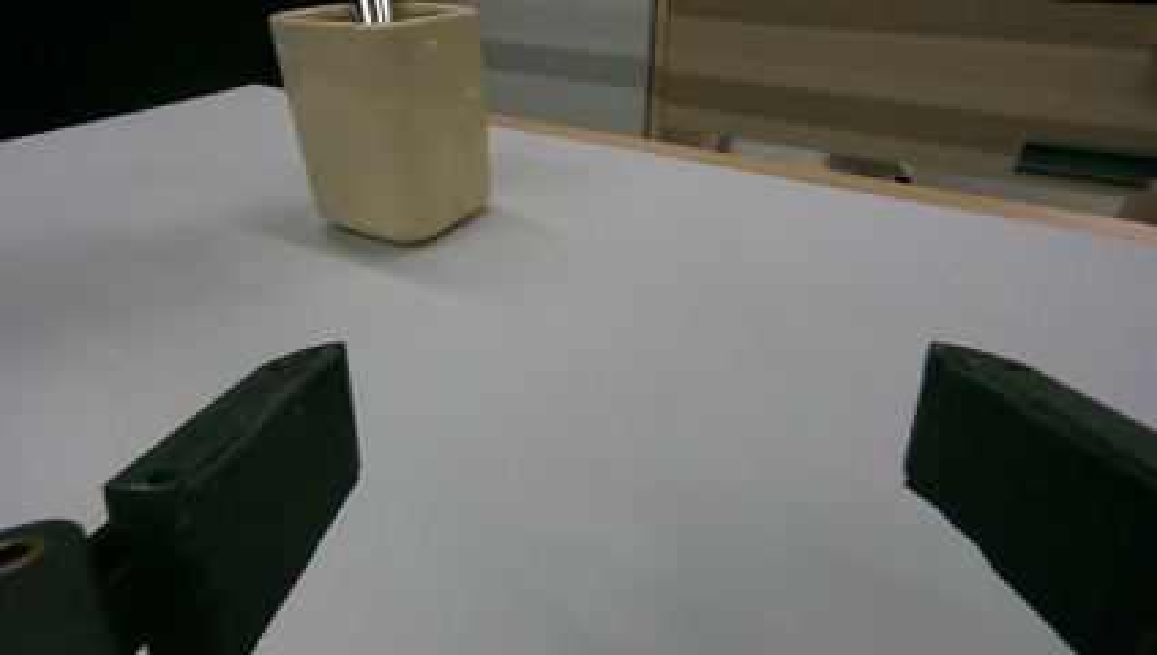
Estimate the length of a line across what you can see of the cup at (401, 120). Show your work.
True span ≈ 9.9 cm
Endpoints: (295, 132), (488, 112)
Apparent span = sqrt((488 - 295)^2 + (132 - 112)^2) = 194 px
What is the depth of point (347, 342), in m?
0.250
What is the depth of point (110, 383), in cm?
22.7
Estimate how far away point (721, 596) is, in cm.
15.6
